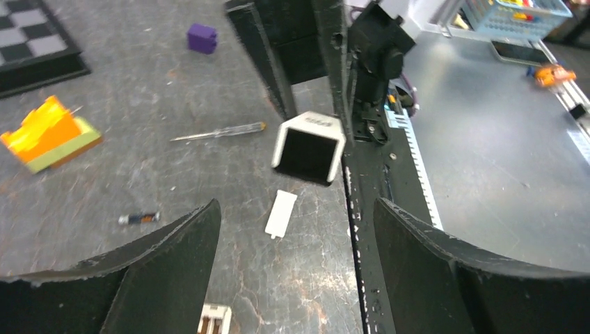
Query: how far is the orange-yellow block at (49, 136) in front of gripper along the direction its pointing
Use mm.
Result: 158 mm in the pointing direction.
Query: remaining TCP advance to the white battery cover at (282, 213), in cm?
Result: About 11.5 cm.
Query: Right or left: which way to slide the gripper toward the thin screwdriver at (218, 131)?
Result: I'm going with left.
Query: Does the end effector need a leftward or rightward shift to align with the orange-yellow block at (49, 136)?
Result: I'd say left.
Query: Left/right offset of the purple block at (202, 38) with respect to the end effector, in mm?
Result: About 157 mm to the left, I think.
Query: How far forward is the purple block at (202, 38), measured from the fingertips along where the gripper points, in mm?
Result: About 403 mm along the axis.
